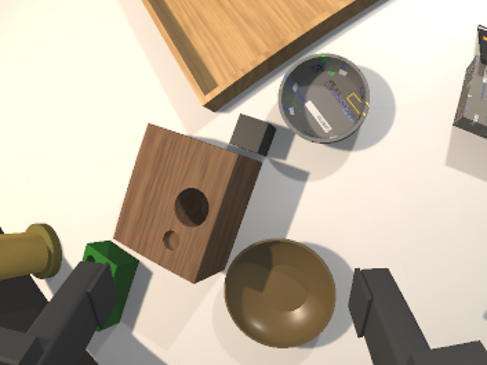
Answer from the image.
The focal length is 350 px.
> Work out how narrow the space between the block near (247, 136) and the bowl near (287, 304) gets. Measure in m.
0.087 m.
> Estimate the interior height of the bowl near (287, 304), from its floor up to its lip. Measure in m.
0.029 m.
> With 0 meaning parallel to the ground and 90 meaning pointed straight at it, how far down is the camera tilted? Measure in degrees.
70 deg.
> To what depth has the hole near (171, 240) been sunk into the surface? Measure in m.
0.006 m.
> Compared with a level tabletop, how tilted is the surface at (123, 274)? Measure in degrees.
90 deg.
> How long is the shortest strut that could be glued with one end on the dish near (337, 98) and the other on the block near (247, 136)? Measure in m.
0.015 m.
